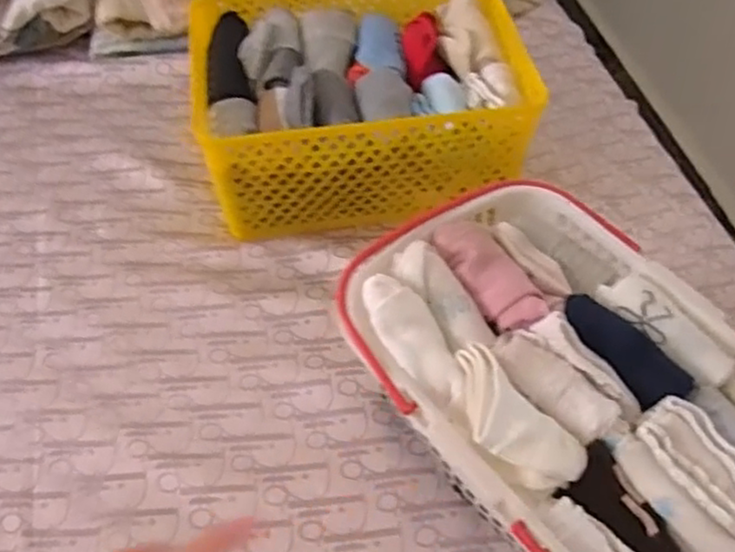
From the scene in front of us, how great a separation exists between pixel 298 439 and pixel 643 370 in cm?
23.4

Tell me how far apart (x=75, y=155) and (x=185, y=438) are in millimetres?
328

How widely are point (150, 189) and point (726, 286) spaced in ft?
1.66

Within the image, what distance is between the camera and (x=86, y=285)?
559 mm

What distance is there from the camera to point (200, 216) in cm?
60.8

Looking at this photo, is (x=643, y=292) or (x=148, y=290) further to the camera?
(x=148, y=290)

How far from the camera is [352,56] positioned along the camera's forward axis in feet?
2.05

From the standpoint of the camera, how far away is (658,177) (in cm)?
64.2

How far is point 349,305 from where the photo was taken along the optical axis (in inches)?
16.09

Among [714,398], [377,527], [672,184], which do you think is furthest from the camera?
[672,184]

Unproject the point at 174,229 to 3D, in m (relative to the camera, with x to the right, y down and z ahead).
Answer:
(-0.169, -0.039, 0.595)

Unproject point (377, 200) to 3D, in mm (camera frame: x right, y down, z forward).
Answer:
(8, -64, 585)

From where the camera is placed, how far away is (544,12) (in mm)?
800

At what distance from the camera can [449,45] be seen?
0.61 meters

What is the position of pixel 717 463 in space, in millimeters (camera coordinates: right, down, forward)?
(188, 101, 359)

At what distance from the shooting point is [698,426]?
0.37 meters

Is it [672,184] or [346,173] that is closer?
[346,173]

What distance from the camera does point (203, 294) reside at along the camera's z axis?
0.55m

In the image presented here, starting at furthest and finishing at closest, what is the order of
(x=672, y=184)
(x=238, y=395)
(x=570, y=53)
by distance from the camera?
(x=570, y=53)
(x=672, y=184)
(x=238, y=395)

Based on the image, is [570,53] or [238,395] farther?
[570,53]

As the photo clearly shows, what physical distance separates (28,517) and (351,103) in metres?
0.39

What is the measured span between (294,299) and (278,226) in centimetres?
7.8

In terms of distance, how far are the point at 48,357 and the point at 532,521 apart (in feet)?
1.25
